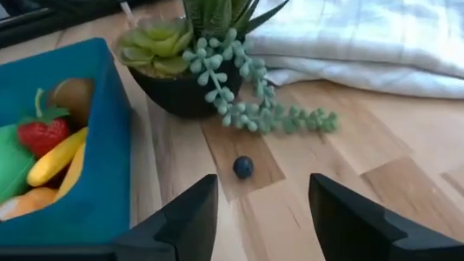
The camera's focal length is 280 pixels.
> Would lifting the red strawberry at (43, 135) straight up in the picture leave it on the left side of the image?
yes
> Would the brown kiwi be right of centre in a horizontally flipped copy of this image?
yes
> Compared with the spot now at the image centre, does the brown kiwi slip out of the picture later or earlier when the camera turns left?
later
